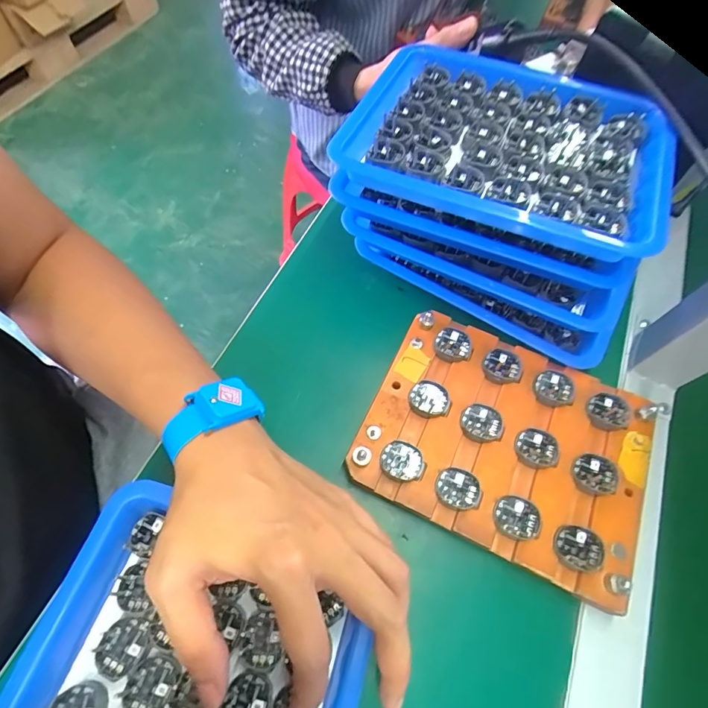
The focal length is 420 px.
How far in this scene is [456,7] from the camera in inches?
23.21

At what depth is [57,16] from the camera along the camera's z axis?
1.724 m

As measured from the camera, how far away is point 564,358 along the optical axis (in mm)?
314

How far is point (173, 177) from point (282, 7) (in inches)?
51.85

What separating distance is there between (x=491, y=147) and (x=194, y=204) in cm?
143.1

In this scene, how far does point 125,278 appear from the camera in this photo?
12.88 inches

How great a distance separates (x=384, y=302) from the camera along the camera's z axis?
0.370 m

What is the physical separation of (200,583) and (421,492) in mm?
138

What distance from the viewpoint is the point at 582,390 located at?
0.307 metres

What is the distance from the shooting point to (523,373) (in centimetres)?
31.1

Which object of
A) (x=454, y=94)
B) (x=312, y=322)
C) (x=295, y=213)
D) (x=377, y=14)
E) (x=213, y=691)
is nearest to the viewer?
(x=213, y=691)

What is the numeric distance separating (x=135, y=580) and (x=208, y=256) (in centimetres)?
127.8

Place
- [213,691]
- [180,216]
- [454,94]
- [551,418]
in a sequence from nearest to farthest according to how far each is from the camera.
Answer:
[213,691]
[551,418]
[454,94]
[180,216]

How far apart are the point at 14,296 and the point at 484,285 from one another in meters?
0.347

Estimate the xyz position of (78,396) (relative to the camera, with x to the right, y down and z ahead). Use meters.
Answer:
(-0.254, 0.040, 0.386)

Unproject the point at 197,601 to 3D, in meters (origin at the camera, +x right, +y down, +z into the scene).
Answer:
(-0.074, 0.118, 0.199)

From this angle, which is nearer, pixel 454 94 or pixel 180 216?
pixel 454 94

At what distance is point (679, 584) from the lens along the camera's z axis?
36.5cm

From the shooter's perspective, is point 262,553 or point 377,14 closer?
point 262,553

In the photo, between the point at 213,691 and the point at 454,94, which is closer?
the point at 213,691

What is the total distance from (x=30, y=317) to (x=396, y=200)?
28.1 centimetres

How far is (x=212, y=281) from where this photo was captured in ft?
4.369

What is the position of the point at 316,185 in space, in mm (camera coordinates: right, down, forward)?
(-86, -384, 954)
